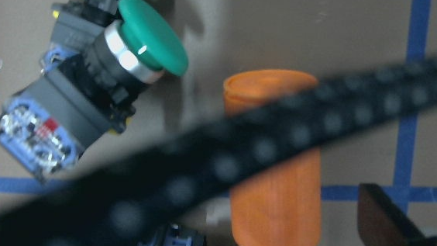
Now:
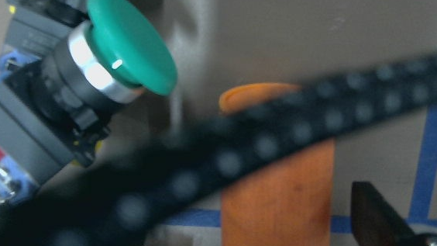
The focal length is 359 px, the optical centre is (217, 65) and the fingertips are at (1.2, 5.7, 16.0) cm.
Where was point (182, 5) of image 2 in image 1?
[190, 7]
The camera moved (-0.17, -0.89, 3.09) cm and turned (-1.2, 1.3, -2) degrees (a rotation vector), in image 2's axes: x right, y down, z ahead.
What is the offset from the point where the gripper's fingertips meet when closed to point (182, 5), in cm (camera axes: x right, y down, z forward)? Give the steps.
Match in image 1: (190, 7)
Lens distortion: small
Without the rotation = (190, 7) rotated by (1.2, -1.3, 2) degrees = (184, -2)
Parallax in y = -2 - 5 = -7 px, too small to triangulate
Estimated depth ≈ 15.6 cm
Right of the camera = (x - centre x) · depth / focal length = (182 - 217) · 15.6 / 359 = -1.5 cm
Down from the camera = (y - centre y) · depth / focal length = (5 - 65) · 15.6 / 359 = -2.6 cm
Offset = (right, down, depth) - fingertips = (-1.5, -2.6, 15.6) - (1.2, 5.7, 16.0) = (-2.7, -8.3, -0.4) cm
Between the fingers? no
